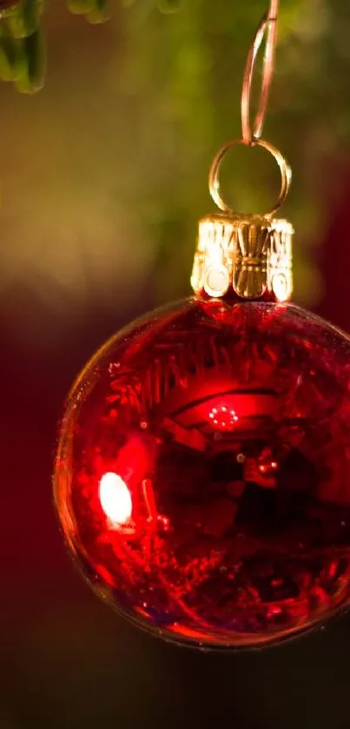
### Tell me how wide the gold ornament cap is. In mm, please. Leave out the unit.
11

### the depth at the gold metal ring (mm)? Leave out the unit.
171

